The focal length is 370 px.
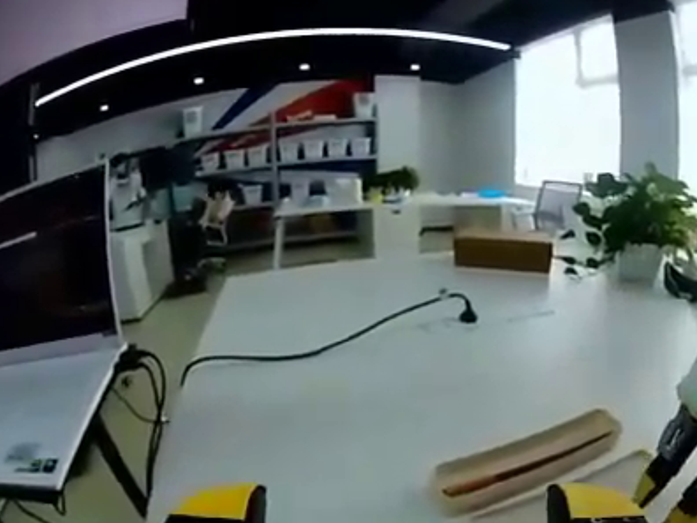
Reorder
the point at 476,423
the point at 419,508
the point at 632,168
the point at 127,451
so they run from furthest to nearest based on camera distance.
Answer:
1. the point at 632,168
2. the point at 127,451
3. the point at 476,423
4. the point at 419,508

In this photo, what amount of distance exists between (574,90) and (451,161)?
304.9cm

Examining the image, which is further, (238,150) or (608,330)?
(238,150)

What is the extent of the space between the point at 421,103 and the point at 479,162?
60.10 inches

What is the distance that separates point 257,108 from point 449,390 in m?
6.27

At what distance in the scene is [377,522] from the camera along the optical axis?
28.1 cm

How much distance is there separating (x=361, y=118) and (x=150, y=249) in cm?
384.3

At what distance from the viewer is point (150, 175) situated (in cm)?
510.8

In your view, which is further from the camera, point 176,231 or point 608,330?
point 176,231

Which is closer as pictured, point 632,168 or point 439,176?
point 632,168

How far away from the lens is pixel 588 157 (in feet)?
10.85

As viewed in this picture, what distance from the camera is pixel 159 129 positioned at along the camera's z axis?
5528 millimetres

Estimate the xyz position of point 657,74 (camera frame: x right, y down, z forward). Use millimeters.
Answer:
(2483, -1796, 2092)

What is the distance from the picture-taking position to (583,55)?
311.4cm

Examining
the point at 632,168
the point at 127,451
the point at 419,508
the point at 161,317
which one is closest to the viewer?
the point at 419,508

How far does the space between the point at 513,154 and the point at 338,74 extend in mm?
3192

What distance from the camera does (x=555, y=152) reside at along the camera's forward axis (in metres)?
3.88

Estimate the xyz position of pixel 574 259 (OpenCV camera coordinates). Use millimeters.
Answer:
(737, -26, 1069)

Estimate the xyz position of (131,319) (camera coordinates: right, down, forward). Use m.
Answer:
(-2.432, 0.521, 3.581)

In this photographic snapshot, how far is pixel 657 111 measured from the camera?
2.19 meters

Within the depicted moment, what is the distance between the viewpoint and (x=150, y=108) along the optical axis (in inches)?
212.35

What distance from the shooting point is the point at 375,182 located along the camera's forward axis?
3963 millimetres

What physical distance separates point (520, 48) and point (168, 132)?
560.3 cm
